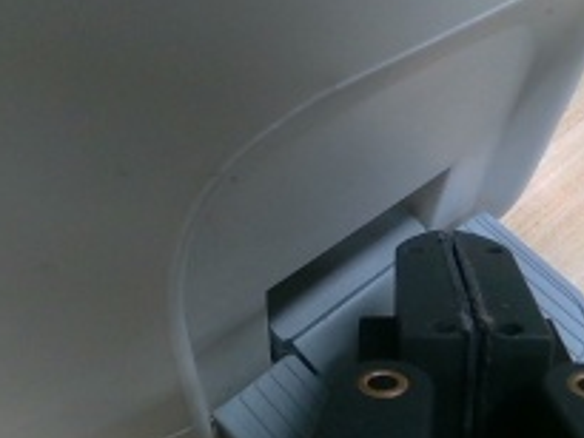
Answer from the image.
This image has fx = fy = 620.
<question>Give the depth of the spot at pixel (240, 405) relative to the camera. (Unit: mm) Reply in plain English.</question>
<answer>The distance from the camera to the spot at pixel (240, 405) is 89 mm.</answer>
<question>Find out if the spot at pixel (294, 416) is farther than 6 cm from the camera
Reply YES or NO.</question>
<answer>YES</answer>
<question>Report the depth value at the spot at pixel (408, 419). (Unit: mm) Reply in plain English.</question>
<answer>The distance between the lens and the spot at pixel (408, 419) is 62 mm.</answer>
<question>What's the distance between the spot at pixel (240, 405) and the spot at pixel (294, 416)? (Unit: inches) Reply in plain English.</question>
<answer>The spot at pixel (240, 405) and the spot at pixel (294, 416) are 0.3 in apart.</answer>
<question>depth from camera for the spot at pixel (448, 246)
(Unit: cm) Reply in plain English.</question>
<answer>The spot at pixel (448, 246) is at a depth of 9.7 cm.</answer>
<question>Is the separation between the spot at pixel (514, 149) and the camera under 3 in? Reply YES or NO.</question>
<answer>NO</answer>
